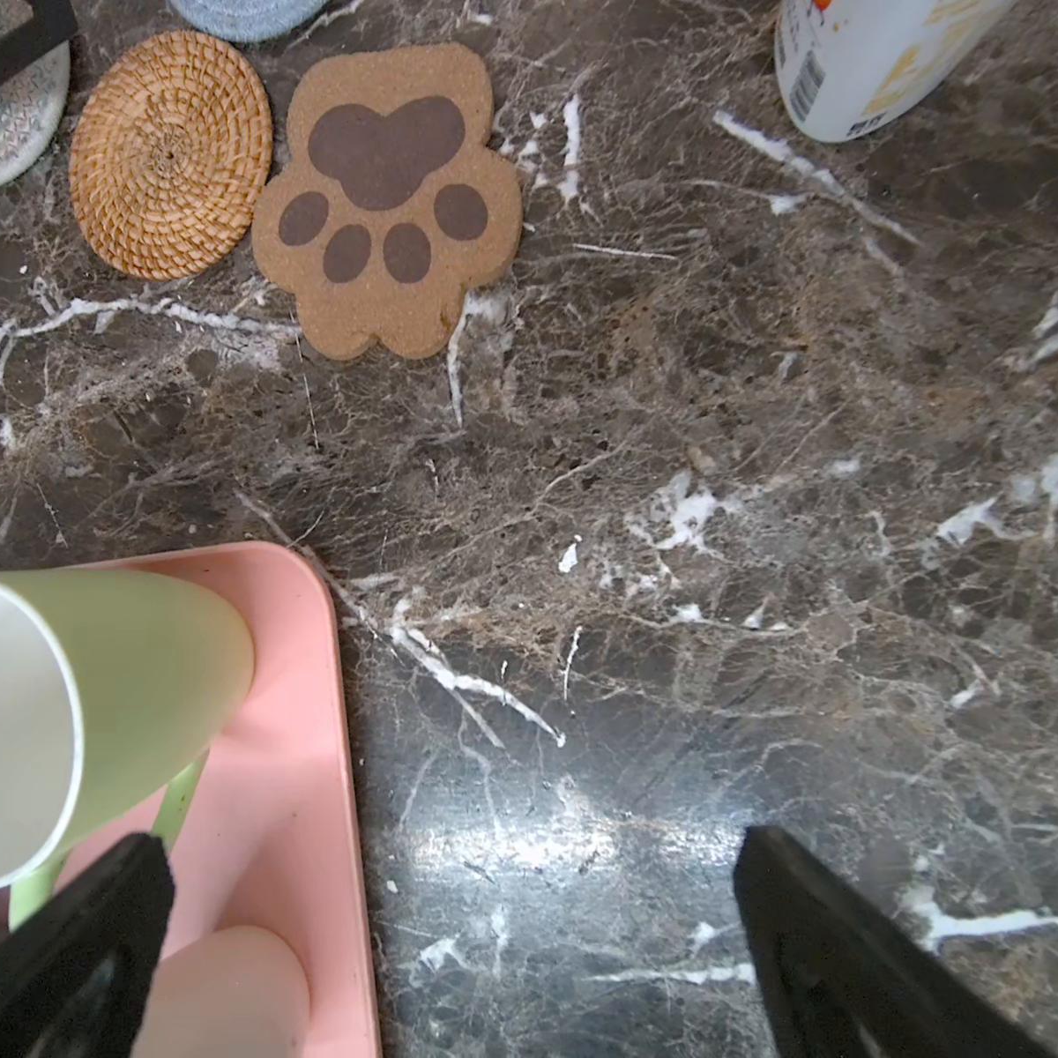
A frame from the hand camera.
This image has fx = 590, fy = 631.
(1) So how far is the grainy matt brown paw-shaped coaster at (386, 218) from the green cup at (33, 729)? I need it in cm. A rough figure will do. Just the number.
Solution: 23
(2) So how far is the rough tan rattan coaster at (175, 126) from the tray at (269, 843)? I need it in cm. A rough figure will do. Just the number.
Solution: 30
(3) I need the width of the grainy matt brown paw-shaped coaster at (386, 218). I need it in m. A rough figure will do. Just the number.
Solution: 0.12
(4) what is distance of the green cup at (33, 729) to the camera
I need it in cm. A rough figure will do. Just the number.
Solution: 21
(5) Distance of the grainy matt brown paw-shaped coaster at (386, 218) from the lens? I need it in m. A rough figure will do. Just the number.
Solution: 0.25
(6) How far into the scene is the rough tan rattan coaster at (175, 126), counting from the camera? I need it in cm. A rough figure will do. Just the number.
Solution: 27
